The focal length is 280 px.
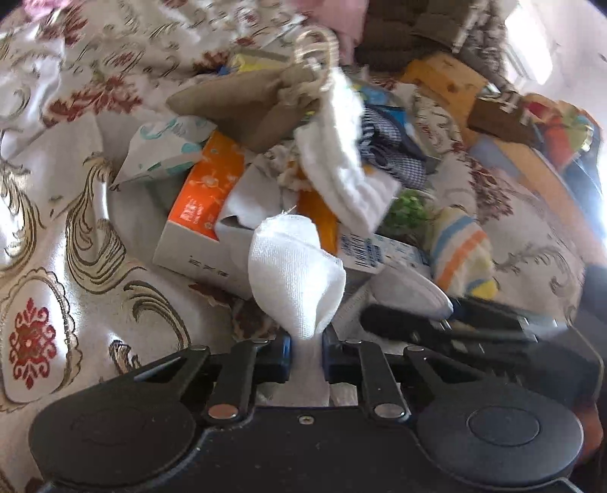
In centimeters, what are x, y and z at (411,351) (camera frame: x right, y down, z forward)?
(3.6, 3.1, 9.1)

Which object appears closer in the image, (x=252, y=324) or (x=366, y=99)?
(x=252, y=324)

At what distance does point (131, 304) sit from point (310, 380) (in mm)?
109

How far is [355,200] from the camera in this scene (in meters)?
0.206

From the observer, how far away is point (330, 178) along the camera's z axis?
19.5 centimetres

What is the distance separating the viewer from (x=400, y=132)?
8.76 inches

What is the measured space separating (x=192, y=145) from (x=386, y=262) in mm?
189

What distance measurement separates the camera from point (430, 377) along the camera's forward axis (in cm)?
7.1

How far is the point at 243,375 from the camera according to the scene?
0.075m

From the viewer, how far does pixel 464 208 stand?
0.353 m

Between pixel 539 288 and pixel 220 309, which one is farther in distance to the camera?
pixel 539 288

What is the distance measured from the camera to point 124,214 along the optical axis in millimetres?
165

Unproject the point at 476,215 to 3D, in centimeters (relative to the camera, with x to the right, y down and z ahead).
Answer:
(24.1, -6.5, 34.7)

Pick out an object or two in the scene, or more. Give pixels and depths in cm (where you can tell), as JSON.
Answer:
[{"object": "orange tissue box", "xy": [206, 189], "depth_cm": 17.6}, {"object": "floral bedspread", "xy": [57, 234]}, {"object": "tan pouch", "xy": [246, 102], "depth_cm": 19.5}, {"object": "white gauze cloth", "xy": [294, 269], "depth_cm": 13.8}]

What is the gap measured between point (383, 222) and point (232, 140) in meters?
0.174

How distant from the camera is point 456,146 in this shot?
1.401 feet

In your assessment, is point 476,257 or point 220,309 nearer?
point 220,309

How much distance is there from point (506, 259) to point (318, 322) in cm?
38.8
